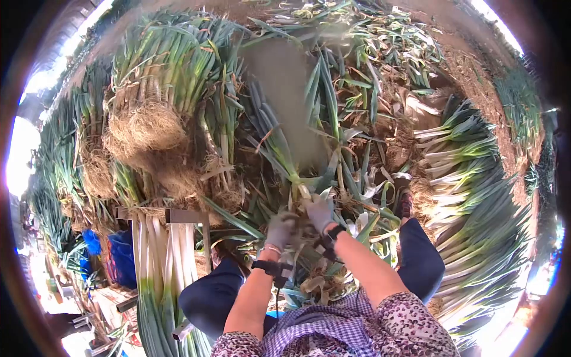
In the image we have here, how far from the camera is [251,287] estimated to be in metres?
0.333

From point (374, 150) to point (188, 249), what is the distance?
870 mm

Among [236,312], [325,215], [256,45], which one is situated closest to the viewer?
[236,312]

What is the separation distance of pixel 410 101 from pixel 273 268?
3.610 ft

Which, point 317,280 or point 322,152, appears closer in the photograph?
point 317,280

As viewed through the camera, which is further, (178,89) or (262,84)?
(262,84)

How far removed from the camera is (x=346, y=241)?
39.2 cm

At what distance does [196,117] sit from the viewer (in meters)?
0.692

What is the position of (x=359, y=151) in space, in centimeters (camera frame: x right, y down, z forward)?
(33.5, -12.5, 77.9)

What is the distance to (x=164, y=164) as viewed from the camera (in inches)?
21.35

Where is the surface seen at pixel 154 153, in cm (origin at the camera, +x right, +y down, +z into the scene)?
(-45.4, -8.6, 51.3)

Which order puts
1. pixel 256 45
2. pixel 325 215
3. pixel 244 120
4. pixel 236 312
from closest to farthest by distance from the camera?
1. pixel 236 312
2. pixel 325 215
3. pixel 244 120
4. pixel 256 45

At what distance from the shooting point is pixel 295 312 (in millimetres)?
412

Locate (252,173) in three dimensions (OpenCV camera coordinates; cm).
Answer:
(-13.9, -2.3, 77.6)

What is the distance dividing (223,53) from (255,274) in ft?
3.292

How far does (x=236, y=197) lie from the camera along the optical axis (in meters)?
0.662

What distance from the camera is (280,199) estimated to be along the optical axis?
721 millimetres

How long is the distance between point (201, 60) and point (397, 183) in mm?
1096

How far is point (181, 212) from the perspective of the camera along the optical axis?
458mm

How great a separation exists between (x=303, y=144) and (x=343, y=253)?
1.469ft

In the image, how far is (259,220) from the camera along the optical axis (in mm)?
697

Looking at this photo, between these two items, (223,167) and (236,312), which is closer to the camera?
(236,312)

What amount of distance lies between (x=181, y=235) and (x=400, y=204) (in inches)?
36.10
